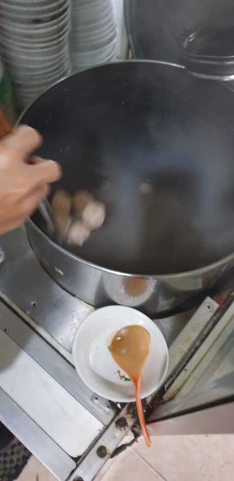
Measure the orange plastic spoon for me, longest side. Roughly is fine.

~18 cm

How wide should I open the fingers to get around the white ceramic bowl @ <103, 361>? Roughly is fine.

~15 cm

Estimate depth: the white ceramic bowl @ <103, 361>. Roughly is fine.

~88 cm

